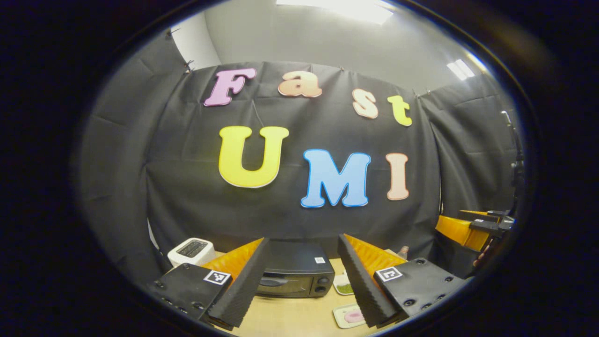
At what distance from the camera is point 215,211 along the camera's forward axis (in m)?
0.637

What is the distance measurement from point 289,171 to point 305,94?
0.484 m

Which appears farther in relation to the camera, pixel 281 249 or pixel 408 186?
pixel 408 186

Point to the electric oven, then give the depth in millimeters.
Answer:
[295,276], 336 millimeters

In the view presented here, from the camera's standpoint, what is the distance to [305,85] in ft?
2.388

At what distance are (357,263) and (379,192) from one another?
0.755 metres

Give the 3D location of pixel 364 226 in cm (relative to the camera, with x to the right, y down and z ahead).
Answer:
(35.1, 34.4, 71.3)

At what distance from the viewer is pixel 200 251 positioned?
0.400 metres

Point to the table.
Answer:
[290, 318]

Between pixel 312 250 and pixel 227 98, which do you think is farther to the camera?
pixel 227 98

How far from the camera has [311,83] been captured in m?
0.731

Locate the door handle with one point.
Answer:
[273,281]

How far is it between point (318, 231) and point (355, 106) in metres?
0.802

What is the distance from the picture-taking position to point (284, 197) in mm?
682

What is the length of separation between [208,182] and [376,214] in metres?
0.902

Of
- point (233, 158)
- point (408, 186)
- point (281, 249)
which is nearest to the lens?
point (281, 249)

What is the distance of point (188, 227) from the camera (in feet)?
2.011

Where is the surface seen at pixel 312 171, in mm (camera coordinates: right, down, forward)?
(56, 2, 699)

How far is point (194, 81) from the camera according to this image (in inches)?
26.14

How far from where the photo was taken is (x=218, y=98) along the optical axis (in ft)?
2.266

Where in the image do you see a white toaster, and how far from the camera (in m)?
(191, 251), 0.381 m
